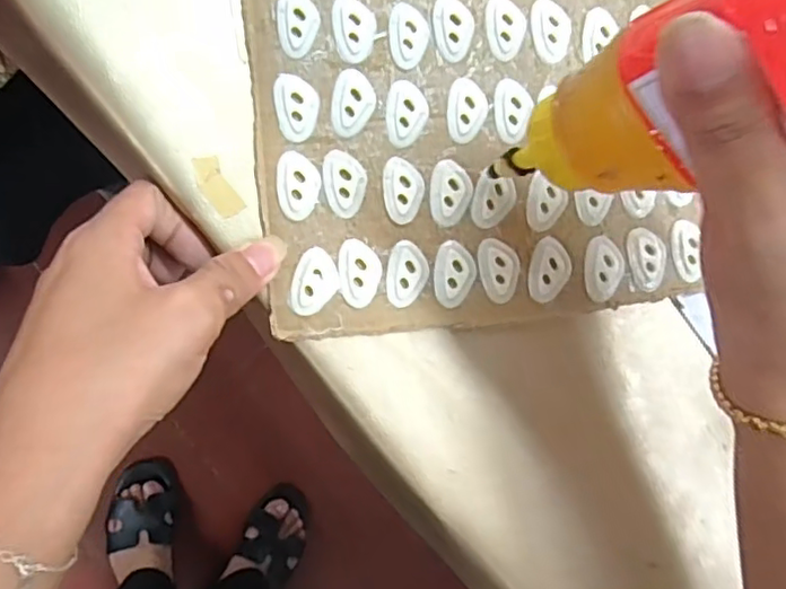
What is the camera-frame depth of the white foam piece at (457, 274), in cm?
27.2
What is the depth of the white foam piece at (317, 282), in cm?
26.5
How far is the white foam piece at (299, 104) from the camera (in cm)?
26.5
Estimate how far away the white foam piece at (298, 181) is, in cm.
26.5
